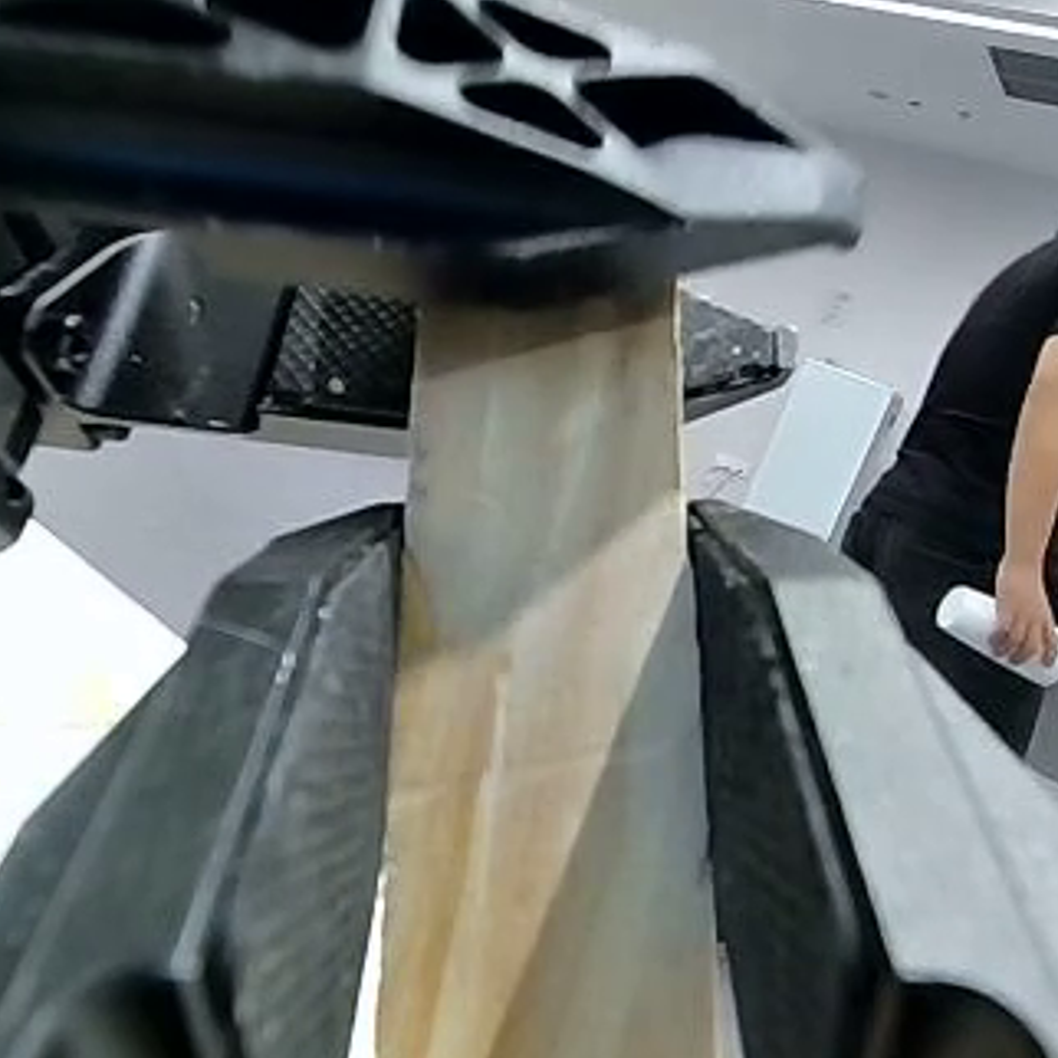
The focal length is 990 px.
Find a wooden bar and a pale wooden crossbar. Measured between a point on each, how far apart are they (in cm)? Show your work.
Wooden bar: at (533, 711), depth ≈ 9.2 cm
Pale wooden crossbar: at (533, 908), depth ≈ 8.8 cm
Offset across the image ≈ 1.7 cm
Depth offset = 9.2 - 8.8 = 0.4 cm
Straight-line distance = √(offset across the image² + depth offset²) = √(1.7² + 0.4²) = 1.7 cm
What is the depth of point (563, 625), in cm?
9.3
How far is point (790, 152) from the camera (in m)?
0.097
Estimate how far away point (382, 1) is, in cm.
8.4
